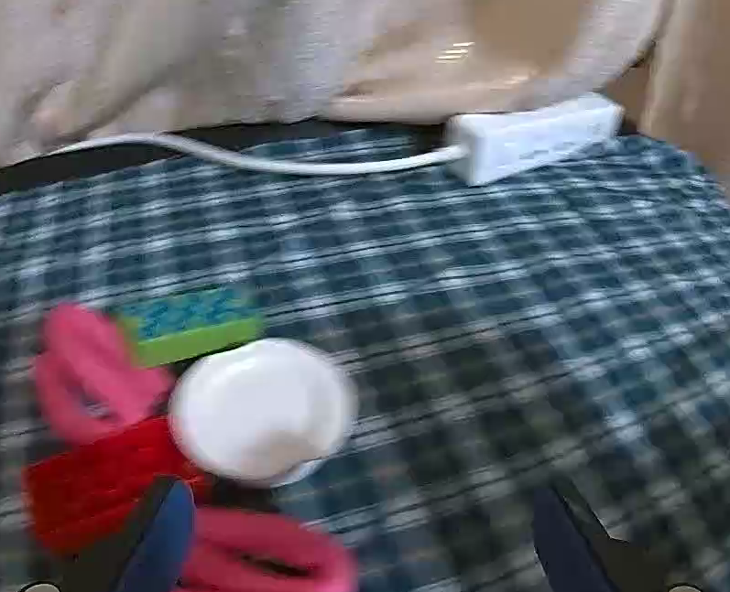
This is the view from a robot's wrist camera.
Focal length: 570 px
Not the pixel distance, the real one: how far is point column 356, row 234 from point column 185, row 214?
107 millimetres
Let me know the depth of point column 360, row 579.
180 millimetres
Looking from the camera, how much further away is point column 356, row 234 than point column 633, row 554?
255 millimetres
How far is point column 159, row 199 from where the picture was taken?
348 millimetres
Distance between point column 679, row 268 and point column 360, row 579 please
293 millimetres
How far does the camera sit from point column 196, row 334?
233 millimetres
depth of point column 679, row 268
341 millimetres
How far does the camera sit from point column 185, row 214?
336 millimetres
